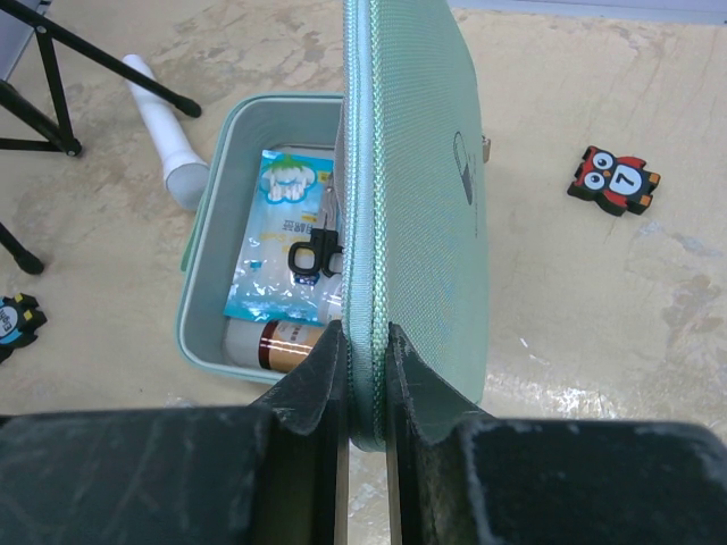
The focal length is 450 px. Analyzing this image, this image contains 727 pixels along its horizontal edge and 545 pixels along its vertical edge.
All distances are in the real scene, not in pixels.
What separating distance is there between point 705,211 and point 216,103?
522 millimetres

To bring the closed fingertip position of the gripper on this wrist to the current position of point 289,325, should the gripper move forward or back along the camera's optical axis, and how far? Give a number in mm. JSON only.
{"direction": "forward", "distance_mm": 227}

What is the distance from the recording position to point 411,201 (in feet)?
0.49

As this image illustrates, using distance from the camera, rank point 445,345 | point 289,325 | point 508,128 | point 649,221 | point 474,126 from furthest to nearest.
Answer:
point 508,128 → point 649,221 → point 289,325 → point 474,126 → point 445,345

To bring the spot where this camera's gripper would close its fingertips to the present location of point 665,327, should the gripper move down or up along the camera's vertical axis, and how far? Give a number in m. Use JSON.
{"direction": "down", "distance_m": 0.023}

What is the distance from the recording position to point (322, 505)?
0.210 ft

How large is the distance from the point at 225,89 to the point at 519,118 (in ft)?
1.11

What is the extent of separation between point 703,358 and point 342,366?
0.39m

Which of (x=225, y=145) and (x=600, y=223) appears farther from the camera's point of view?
(x=600, y=223)

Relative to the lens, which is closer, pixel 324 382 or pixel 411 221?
pixel 324 382

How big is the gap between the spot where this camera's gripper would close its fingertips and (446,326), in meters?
0.05

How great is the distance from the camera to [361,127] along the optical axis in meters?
0.12

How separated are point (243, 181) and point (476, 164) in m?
0.26

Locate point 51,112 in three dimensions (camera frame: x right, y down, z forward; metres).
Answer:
(-0.401, -0.208, 0.551)

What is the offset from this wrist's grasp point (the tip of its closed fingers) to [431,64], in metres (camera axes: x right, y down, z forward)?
(0.025, -0.104, 0.028)

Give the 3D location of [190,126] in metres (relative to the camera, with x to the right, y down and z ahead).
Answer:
(-0.211, -0.177, 0.513)

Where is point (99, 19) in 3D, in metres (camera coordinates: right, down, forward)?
(-0.364, -0.346, 0.588)

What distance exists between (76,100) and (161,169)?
17.2 centimetres

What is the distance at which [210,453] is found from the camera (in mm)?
32

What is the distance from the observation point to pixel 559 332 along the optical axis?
391 mm

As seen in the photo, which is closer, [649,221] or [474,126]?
[474,126]

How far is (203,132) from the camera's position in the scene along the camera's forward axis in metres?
0.51

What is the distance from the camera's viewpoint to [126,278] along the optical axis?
463mm

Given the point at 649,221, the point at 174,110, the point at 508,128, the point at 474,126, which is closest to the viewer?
the point at 474,126

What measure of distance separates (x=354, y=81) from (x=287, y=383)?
8.7 cm

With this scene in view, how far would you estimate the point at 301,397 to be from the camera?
8.4cm

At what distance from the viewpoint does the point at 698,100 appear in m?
0.44
